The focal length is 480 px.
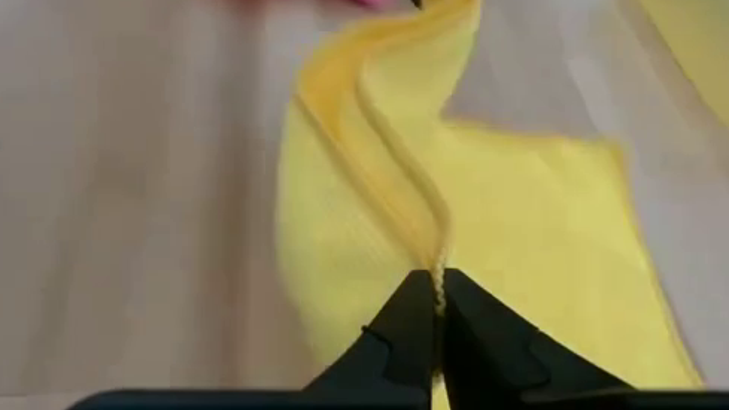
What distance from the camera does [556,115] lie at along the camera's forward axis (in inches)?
13.18

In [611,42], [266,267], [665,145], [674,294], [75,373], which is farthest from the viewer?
[611,42]

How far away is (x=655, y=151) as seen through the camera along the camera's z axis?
34.2 cm

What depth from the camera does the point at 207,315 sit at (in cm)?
20.4

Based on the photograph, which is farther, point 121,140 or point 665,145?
point 665,145

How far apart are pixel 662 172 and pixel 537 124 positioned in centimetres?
9.8

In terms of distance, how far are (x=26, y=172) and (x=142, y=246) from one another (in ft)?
0.204

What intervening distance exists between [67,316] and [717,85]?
0.465m

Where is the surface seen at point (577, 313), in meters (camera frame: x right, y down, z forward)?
(0.109, 0.056, 0.243)

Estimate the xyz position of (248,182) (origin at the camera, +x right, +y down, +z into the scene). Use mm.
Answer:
(-57, -11, 243)

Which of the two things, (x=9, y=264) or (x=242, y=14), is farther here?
(x=242, y=14)

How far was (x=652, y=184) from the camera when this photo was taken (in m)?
0.321

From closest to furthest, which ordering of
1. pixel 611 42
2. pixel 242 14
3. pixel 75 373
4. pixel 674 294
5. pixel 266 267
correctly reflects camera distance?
pixel 75 373, pixel 266 267, pixel 674 294, pixel 242 14, pixel 611 42

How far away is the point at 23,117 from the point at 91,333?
0.372 feet

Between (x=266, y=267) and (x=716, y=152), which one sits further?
(x=716, y=152)

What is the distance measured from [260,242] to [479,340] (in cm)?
16.9

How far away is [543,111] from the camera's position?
1.092ft

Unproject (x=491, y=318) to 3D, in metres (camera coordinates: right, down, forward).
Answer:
(0.021, 0.018, 0.078)

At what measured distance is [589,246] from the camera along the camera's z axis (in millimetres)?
268

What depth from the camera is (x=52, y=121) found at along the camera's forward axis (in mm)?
234

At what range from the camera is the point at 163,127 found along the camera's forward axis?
24.8cm

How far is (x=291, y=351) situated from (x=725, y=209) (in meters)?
0.314

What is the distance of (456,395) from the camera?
3.31 inches
